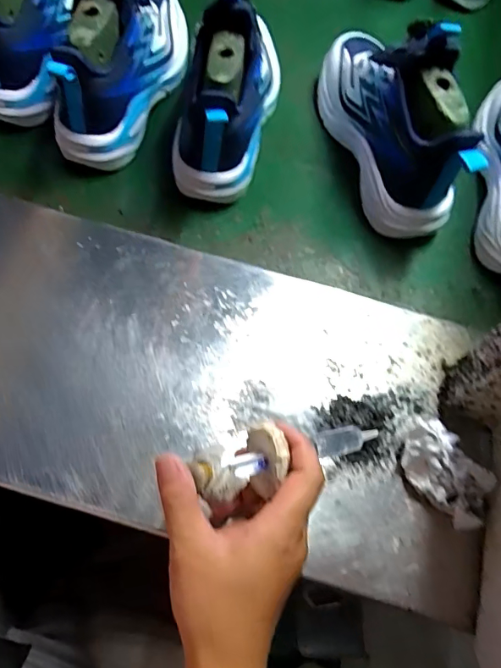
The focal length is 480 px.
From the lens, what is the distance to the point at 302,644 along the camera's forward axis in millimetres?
753

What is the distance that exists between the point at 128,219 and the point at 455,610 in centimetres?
42.2

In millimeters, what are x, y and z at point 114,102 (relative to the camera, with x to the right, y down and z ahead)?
(-124, -204, 450)

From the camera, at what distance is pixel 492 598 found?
11.92 inches

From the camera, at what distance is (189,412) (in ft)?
1.170

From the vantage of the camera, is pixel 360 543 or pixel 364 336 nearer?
pixel 360 543

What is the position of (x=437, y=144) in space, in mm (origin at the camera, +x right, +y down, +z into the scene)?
(151, -151, 429)

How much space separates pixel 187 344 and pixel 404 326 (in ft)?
0.605

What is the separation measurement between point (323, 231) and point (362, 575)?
0.320m

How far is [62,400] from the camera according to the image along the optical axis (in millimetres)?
347

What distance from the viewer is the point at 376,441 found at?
366 mm

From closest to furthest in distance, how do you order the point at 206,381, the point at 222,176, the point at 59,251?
the point at 206,381, the point at 59,251, the point at 222,176

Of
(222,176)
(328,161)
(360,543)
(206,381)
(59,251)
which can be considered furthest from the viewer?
(328,161)

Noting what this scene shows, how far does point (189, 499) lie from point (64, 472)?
0.407 ft

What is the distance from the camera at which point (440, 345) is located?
0.416m

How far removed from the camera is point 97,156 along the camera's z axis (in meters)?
0.474

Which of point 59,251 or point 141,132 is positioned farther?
point 141,132

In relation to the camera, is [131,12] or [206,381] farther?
[131,12]

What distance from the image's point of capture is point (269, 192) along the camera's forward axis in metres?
0.507

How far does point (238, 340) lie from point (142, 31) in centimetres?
30.9

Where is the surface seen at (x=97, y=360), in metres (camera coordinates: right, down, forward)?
(-0.120, 0.022, 0.362)

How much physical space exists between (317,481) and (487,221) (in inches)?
13.43

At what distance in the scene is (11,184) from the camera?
477 mm
